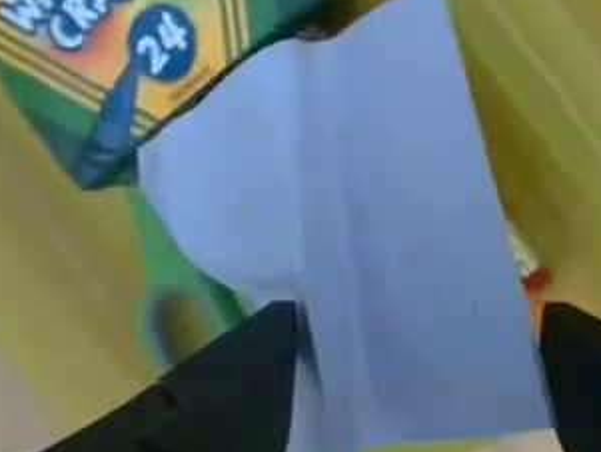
<question>What's the z-distance of point x=96, y=443 from the camera?
(A) 10.9 centimeters
(B) 3.7 centimeters
(C) 6.3 centimeters</question>
<answer>C</answer>
<question>Checking: how far is point x=152, y=31 from my camera right now?
(A) 13.5 centimeters
(B) 7.0 centimeters</question>
<answer>A</answer>
<question>Am I right that point x=188, y=287 is closer to the camera than point x=246, y=137, or not?
(A) Yes
(B) No</question>
<answer>B</answer>
<question>Depth estimate for point x=486, y=9, please.
(A) 27.9 centimeters
(B) 12.7 centimeters
(C) 134.2 centimeters
(D) 61.1 centimeters</question>
<answer>B</answer>
